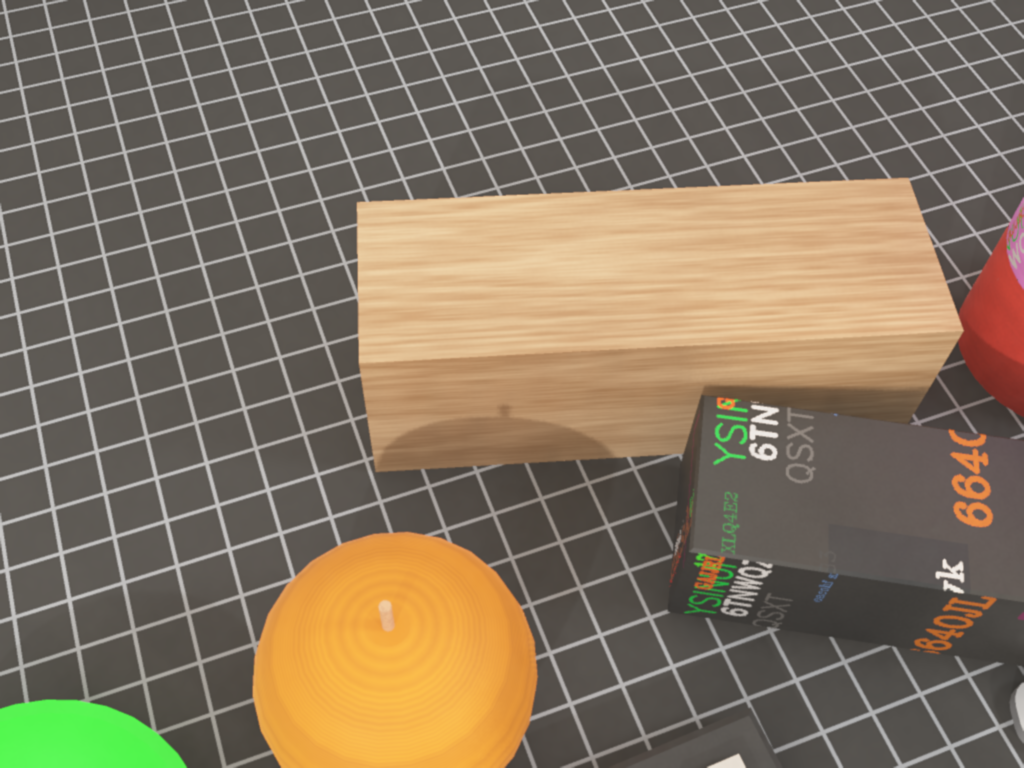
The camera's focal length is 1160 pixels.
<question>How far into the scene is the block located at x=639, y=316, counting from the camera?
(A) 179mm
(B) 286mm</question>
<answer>B</answer>
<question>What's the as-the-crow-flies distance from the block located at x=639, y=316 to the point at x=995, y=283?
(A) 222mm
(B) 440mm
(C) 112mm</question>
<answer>C</answer>
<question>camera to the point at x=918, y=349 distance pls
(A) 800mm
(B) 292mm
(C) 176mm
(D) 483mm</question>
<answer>B</answer>
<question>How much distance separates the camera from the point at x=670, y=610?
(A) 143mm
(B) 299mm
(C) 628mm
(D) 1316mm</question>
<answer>B</answer>
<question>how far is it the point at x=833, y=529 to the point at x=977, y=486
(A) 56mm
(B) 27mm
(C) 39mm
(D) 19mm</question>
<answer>C</answer>
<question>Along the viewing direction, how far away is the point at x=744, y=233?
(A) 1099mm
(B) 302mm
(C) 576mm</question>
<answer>B</answer>
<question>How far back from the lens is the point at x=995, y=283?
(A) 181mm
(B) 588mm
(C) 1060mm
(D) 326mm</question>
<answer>D</answer>
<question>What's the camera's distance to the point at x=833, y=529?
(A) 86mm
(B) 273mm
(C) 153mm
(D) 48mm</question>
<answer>B</answer>
